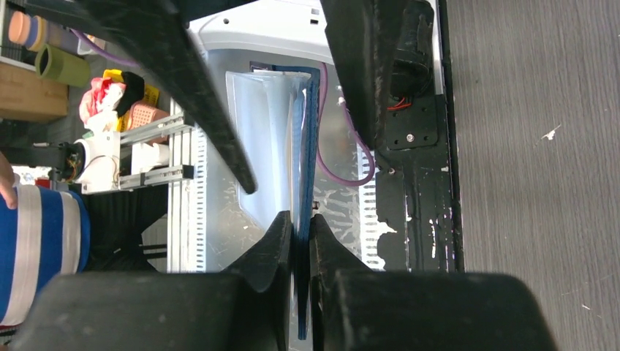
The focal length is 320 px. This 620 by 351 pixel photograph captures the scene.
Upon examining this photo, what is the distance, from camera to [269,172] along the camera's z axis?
0.177 meters

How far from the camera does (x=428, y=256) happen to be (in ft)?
1.378

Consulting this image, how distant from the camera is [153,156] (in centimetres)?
75.6

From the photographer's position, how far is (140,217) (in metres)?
1.020

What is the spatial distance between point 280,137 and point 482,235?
337 mm

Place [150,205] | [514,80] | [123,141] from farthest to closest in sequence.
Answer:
[150,205] > [123,141] > [514,80]

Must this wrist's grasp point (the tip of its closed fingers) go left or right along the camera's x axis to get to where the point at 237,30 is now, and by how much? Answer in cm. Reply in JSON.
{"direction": "left", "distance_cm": 6.3}

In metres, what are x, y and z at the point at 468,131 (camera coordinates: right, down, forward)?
(0.210, -0.062, 0.407)

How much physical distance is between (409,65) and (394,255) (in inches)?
9.94

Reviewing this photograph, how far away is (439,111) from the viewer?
425 millimetres

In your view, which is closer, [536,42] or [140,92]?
[536,42]

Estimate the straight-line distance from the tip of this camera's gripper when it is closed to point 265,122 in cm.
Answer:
5.4

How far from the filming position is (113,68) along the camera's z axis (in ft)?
8.083

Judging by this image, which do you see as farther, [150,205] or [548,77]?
[150,205]

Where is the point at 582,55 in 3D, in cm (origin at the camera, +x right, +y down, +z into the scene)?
(31.0, -13.9, 35.1)

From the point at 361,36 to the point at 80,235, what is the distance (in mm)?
1040

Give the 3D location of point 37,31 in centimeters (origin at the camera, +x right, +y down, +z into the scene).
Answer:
(-217.2, -119.4, 253.3)

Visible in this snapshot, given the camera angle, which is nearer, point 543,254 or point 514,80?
point 543,254

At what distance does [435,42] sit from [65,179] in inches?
33.07

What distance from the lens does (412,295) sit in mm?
33

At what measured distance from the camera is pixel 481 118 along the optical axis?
0.400 metres

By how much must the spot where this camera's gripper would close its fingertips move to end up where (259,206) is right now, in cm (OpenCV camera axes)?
(-2.6, -0.1, 4.6)

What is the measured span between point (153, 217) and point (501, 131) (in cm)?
102.2

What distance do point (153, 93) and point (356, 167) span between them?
1950 millimetres

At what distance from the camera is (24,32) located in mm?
2497

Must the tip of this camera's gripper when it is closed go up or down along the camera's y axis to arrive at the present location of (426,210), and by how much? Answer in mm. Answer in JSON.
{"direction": "down", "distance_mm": 25}

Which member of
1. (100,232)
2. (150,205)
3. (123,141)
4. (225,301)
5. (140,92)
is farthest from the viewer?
(140,92)
